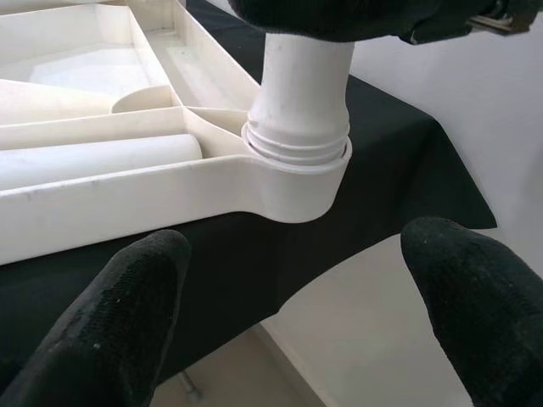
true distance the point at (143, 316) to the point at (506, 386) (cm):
6.8
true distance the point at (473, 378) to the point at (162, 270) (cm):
7.0
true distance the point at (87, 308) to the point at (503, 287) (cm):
7.8
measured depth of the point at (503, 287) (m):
0.066
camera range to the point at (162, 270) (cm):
8.1
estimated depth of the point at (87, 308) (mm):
62
